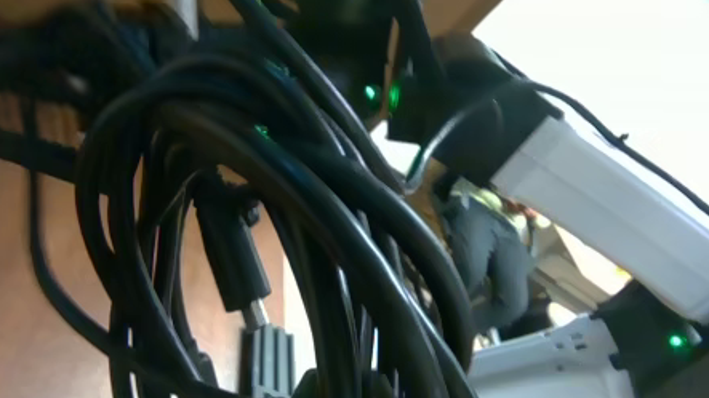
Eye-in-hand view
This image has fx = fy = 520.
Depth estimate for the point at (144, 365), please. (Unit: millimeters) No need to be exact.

130

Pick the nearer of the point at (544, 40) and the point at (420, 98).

point at (420, 98)

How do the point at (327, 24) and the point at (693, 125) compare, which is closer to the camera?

point at (327, 24)

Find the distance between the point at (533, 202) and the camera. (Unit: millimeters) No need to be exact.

296

